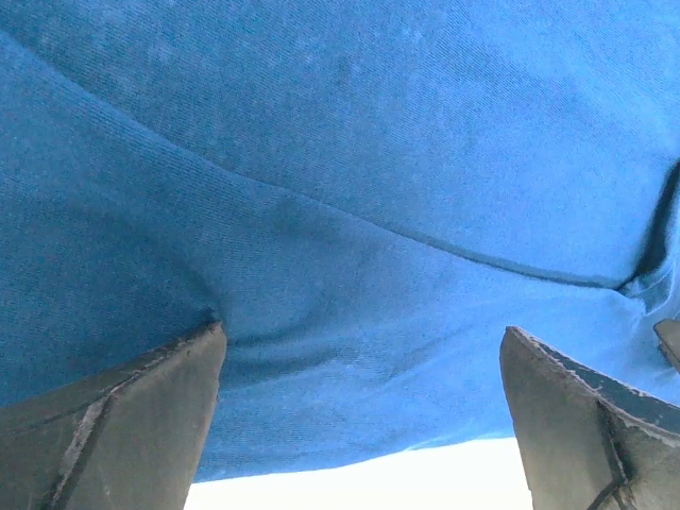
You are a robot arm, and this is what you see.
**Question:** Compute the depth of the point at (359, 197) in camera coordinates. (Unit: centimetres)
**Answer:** Looks like 16 centimetres.

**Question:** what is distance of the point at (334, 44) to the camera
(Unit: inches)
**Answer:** 5 inches from the camera.

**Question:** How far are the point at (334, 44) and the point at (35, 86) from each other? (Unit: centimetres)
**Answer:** Estimated: 7 centimetres.

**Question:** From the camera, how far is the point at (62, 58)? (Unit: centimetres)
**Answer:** Around 11 centimetres.

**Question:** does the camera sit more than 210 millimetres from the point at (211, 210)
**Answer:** nope

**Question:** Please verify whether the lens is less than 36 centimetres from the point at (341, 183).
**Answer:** yep

